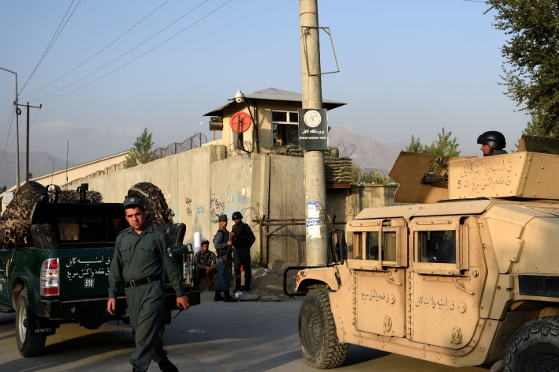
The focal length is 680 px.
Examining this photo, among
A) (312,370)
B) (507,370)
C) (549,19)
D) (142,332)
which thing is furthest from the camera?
(549,19)

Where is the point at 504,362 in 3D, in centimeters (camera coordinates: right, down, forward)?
(182, 143, 538)

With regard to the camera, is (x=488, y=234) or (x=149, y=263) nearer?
(x=488, y=234)

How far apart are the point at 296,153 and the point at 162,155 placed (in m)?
9.47

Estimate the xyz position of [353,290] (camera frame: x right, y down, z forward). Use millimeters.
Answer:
(781, 1097, 7099)

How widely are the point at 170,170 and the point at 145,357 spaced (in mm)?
22086

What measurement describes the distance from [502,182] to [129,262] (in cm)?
365

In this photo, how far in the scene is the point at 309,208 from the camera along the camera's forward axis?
45.9 ft

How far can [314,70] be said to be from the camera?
1394 centimetres

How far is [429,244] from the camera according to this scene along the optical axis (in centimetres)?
616

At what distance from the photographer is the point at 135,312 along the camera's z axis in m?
6.63

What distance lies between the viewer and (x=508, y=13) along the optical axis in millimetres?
18565

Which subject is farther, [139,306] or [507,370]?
[139,306]

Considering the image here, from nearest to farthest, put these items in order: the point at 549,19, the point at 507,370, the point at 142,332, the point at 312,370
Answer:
the point at 507,370 < the point at 142,332 < the point at 312,370 < the point at 549,19

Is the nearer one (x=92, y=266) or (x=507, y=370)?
(x=507, y=370)

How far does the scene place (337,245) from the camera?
24.1 feet

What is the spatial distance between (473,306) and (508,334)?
1.23 feet

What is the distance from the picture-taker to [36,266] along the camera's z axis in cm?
838

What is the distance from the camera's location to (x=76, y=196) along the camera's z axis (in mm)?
16306

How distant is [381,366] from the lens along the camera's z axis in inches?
304

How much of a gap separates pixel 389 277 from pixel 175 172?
21.7 m

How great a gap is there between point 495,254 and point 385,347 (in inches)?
67.0

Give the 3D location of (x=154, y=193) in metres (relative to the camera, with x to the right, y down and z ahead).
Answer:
(-2.90, 0.17, 15.94)
